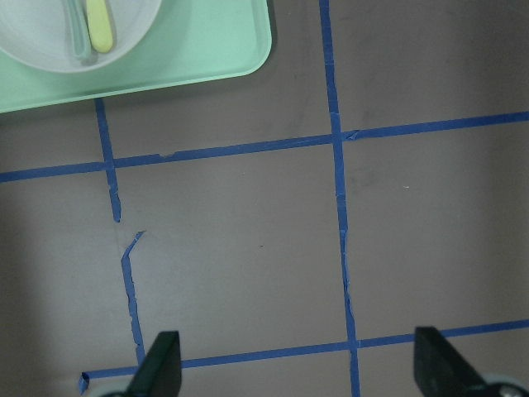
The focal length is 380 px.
Moving straight along its axis, the tool tip reaches the level of the plate at pixel (35,36) after 245 mm.
Horizontally, the plate at pixel (35,36) is offset from the gripper to the left.
In the gripper's camera frame, the direction toward the plate at pixel (35,36) is up.
